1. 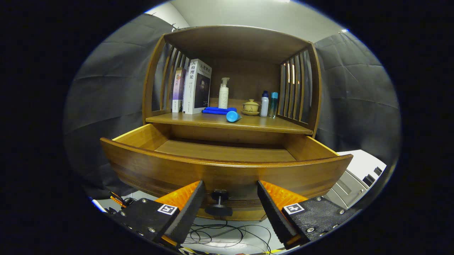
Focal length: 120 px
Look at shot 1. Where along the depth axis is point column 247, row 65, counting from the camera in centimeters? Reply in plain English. Close to 55.3 cm.
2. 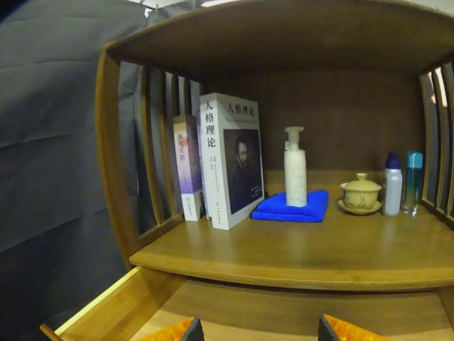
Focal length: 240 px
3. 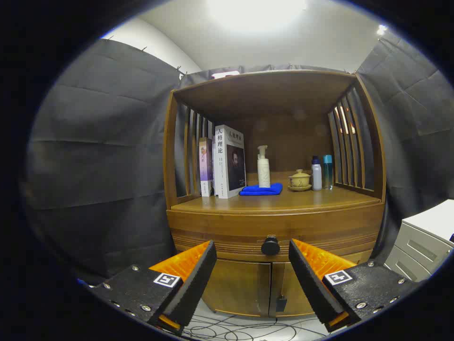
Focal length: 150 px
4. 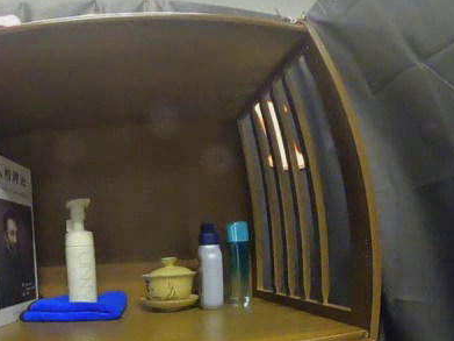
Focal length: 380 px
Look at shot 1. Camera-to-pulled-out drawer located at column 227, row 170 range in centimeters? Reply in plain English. Its depth is about 13.0 cm.
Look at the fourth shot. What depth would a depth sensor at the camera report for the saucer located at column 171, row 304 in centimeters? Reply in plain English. It's roughly 47.9 cm from the lens.
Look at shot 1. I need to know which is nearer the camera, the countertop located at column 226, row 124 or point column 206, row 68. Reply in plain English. Closer: the countertop located at column 226, row 124
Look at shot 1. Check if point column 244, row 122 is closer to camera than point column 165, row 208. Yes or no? No
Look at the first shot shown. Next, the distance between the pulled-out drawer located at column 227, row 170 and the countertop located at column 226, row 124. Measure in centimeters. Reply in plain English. My estimate is 18.6 cm.
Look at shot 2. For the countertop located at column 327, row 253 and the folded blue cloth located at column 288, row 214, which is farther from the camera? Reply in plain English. The folded blue cloth sits farther back.
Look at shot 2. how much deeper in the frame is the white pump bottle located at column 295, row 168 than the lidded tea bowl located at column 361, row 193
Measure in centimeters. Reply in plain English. Roughly 6.5 cm farther from the camera.
